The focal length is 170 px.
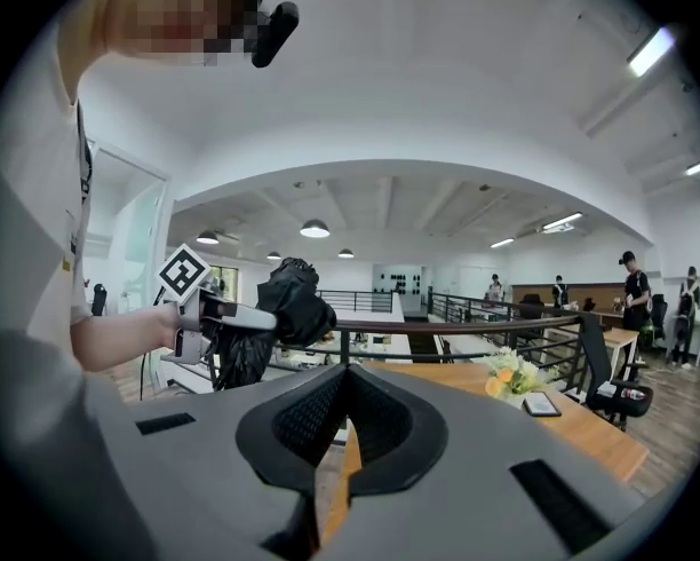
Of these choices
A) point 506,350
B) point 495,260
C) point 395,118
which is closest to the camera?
point 506,350

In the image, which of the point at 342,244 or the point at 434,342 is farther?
the point at 342,244

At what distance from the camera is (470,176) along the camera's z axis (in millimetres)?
1181

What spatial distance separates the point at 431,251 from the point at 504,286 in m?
4.013

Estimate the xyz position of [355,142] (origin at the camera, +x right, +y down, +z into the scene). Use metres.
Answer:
(0.034, -1.129, 1.190)

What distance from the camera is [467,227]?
5525mm

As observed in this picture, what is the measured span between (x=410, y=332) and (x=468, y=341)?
415.9cm

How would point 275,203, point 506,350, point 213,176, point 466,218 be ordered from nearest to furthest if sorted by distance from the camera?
point 506,350 → point 213,176 → point 275,203 → point 466,218

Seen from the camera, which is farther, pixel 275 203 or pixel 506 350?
pixel 275 203

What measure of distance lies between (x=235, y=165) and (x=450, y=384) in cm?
247.3

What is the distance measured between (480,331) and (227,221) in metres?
6.586

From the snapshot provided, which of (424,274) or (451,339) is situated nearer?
(451,339)

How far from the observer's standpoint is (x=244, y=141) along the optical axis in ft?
4.533

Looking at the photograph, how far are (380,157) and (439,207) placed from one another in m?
4.228

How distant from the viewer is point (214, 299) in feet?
0.680

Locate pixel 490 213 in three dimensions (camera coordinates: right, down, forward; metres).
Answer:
(4.322, -2.063, 4.227)

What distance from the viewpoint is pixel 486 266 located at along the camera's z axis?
21.456ft

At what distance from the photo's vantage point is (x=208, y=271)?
20.2 cm

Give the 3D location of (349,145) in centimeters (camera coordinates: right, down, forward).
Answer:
(-1.2, -109.6, 119.6)

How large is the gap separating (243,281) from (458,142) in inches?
314.70

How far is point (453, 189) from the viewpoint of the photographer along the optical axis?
3.389 metres

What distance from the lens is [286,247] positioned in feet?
24.584

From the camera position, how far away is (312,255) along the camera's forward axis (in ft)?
24.341
